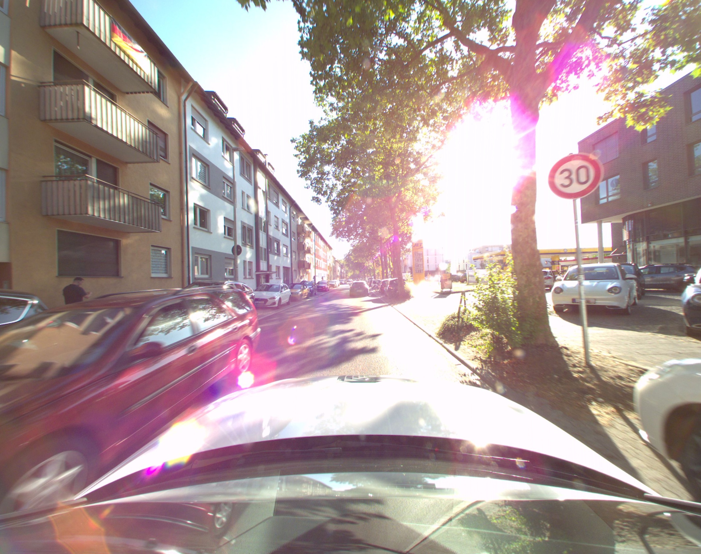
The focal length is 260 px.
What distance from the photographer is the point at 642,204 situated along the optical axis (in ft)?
61.1

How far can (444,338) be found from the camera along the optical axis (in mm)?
6445

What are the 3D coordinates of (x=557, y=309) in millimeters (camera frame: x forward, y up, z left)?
(8867, -1139, -6836)

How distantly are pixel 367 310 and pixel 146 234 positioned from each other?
10.4 m

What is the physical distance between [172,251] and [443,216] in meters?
17.0

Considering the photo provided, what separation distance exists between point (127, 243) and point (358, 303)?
11621 millimetres

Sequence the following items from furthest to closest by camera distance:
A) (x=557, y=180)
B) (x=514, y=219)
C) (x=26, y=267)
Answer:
(x=26, y=267)
(x=514, y=219)
(x=557, y=180)

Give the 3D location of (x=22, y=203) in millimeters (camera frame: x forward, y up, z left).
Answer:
(7265, 1975, 9235)

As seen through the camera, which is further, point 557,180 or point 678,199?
point 678,199

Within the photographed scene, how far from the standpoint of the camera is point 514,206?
461cm

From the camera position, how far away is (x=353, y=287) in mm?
23247

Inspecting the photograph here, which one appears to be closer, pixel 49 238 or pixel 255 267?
pixel 49 238

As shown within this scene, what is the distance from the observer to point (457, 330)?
6.56 m

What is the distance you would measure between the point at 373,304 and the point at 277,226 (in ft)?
64.4

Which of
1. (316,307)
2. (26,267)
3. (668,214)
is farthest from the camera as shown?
(668,214)

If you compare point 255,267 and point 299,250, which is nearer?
point 255,267

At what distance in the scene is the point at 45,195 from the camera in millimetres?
7760

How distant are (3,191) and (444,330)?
12.3 meters

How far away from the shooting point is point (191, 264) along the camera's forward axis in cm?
1455

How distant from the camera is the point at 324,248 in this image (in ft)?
239

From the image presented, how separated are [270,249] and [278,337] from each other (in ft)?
73.5

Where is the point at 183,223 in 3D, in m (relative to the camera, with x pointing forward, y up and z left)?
(13.85, 2.68, 9.08)

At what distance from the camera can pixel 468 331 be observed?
6.39 m
